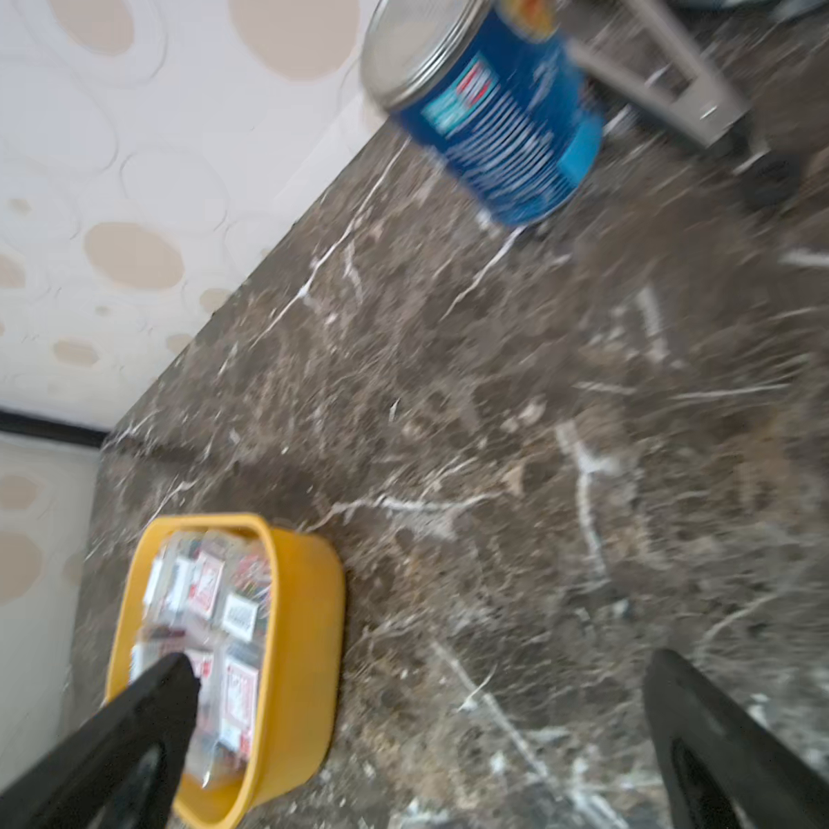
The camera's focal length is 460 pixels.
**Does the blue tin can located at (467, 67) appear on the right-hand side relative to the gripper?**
Yes

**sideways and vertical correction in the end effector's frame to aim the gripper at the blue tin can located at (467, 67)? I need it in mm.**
In the gripper's frame, pointing the fingers straight at the blue tin can located at (467, 67) calls for a shift of 17 mm to the right and 122 mm up.

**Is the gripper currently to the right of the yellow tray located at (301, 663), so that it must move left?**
Yes

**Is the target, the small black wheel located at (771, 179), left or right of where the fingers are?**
For the small black wheel located at (771, 179), it's right.

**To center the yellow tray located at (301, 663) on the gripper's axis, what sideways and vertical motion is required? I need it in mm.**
Aligning the claw with the yellow tray located at (301, 663) in the gripper's own frame takes 73 mm to the left and 159 mm down.

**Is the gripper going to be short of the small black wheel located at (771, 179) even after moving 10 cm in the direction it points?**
Yes

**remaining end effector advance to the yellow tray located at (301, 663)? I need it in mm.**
That'd be 121 mm.

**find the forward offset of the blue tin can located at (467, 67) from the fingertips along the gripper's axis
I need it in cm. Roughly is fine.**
The blue tin can located at (467, 67): 18 cm.

